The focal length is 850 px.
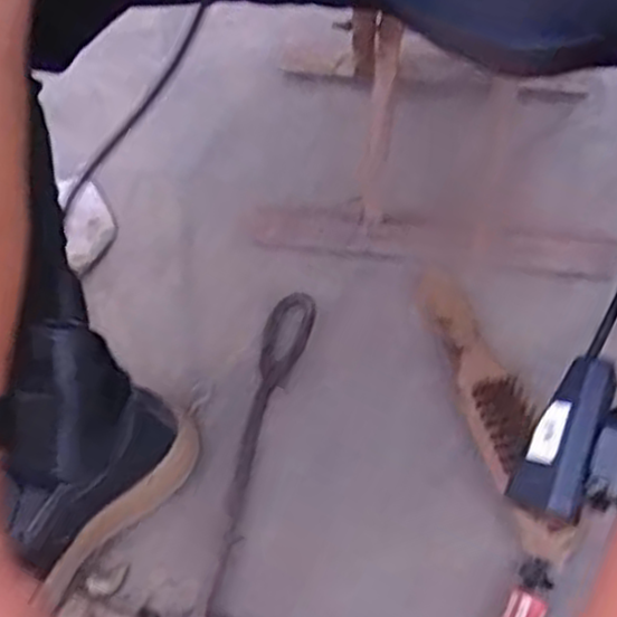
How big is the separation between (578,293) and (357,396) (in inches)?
8.83

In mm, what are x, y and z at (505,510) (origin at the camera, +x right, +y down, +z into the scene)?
(142, 146, 634)

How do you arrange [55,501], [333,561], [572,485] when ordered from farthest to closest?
[333,561] > [55,501] > [572,485]

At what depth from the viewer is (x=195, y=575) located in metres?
0.608

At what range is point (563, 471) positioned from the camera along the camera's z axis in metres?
0.362

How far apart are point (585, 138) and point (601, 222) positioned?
9.4cm

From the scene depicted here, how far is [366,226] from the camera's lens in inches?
29.71

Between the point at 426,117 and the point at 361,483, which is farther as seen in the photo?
the point at 426,117

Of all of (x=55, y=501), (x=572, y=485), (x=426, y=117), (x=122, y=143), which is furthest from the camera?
(x=122, y=143)

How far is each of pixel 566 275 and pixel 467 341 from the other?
0.440ft

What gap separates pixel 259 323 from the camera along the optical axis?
72.1 cm

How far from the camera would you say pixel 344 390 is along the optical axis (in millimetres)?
699

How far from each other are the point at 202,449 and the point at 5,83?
409 millimetres

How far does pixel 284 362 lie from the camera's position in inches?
27.64

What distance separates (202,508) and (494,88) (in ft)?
1.375

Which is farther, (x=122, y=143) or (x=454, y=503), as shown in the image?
(x=122, y=143)

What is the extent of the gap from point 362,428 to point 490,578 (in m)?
0.145

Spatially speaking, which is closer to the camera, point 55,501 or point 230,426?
point 55,501

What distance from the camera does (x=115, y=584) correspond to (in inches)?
23.71

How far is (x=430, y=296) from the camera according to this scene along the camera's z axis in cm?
73.9

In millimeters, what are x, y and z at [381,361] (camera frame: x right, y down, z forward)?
(60, 44, 712)

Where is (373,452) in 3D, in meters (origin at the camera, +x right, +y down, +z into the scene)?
(0.050, 0.112, 0.674)

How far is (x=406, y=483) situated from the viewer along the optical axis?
659 mm
